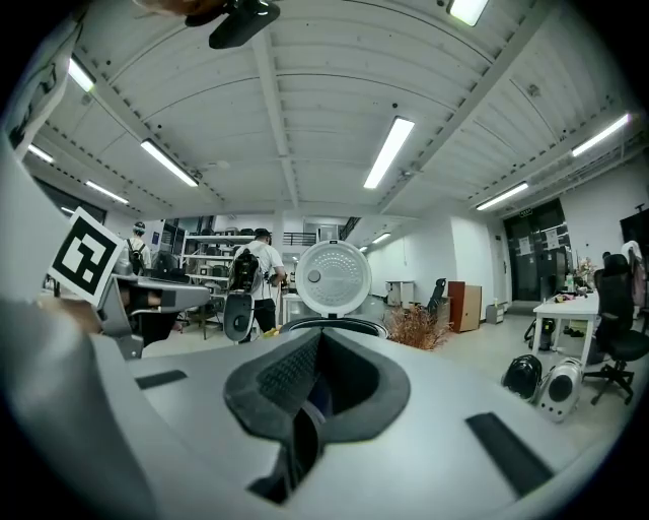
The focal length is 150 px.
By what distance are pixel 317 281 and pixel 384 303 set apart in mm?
4705

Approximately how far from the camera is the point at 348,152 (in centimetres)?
197.9

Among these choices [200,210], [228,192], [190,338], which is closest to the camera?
[190,338]

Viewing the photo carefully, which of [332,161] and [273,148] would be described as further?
[332,161]

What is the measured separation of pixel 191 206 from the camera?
3.313 meters

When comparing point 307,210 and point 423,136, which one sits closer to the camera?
point 423,136

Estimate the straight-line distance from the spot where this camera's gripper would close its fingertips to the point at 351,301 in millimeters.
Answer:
438

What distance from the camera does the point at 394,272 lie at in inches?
180.97

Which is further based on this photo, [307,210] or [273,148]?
[307,210]

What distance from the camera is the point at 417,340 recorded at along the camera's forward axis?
1.208ft

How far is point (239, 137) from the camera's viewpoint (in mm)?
1621

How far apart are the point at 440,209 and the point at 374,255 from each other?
3350mm

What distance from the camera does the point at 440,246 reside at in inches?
114.45

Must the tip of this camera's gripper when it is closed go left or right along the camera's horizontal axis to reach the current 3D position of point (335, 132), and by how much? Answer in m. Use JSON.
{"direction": "right", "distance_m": 0.152}

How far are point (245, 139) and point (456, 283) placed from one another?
429.6 cm

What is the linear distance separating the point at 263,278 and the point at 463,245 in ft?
12.279

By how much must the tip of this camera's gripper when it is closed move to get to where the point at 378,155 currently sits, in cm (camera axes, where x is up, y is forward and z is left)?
(117.0, 141.4, -63.6)

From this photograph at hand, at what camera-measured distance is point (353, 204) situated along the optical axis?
3.516 meters

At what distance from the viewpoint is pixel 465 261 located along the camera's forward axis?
2.489 metres

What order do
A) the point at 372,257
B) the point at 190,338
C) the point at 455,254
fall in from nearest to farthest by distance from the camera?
1. the point at 190,338
2. the point at 455,254
3. the point at 372,257

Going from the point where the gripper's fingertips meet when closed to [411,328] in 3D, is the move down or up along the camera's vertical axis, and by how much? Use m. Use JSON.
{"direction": "down", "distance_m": 0.167}

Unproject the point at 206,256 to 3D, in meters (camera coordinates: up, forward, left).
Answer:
(-0.057, 2.723, 2.434)

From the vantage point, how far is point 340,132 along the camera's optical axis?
163.5 centimetres

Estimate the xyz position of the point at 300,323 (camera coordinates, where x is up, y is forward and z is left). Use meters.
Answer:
(-0.206, 0.427, 0.068)

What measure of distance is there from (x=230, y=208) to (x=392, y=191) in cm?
372.5

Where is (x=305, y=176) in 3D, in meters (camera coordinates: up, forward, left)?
(1.390, 2.565, 0.322)

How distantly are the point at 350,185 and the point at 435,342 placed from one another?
290.8 cm
